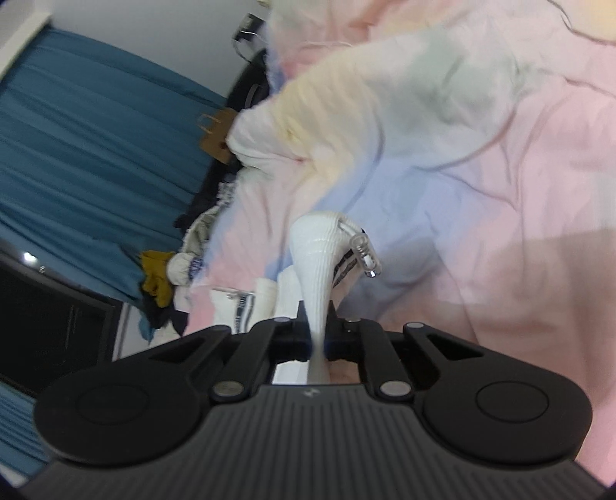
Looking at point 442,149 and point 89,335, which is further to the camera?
point 89,335

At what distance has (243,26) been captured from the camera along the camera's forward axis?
3.424ft

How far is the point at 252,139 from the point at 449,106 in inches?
18.27

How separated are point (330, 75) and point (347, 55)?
1.48 inches

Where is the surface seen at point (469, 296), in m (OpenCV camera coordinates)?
(0.113, 0.040, 0.181)

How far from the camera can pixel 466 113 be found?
21.0 centimetres

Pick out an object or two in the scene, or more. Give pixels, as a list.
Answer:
- white shorts (318, 250)

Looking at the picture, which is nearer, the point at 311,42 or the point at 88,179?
the point at 311,42

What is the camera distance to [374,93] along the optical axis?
11.35 inches

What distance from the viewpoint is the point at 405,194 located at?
27.9cm

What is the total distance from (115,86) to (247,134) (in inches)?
59.49

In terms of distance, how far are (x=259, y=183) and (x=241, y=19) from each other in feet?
3.801

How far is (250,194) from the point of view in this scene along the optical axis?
0.563m

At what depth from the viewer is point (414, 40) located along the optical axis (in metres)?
0.242

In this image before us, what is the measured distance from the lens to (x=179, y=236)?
5.142 feet

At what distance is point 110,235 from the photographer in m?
1.340

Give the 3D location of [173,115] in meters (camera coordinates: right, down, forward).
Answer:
(-0.888, -0.801, 1.537)
